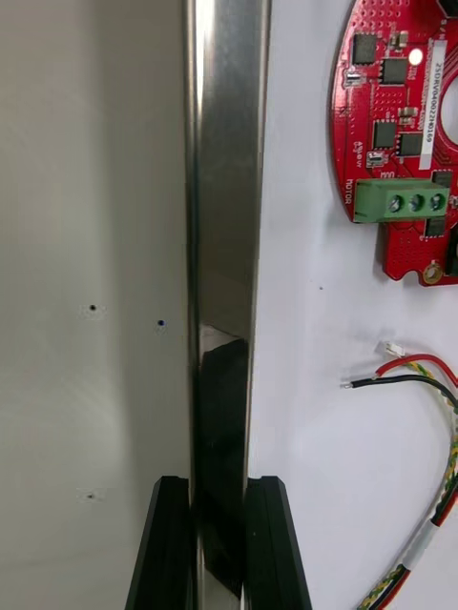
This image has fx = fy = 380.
Question: Depth to pixel (x=431, y=479), please.
A. 37.6 centimeters
B. 20.0 centimeters
C. 10.6 centimeters
Answer: B

Question: Estimate how far pixel (x=360, y=586) lies from pixel (x=350, y=599) in the physical scene.
Answer: 1.1 centimeters

Question: what depth is pixel (x=360, y=586) at
A. 45.9 centimeters
B. 21.4 centimeters
C. 10.0 centimeters
Answer: B

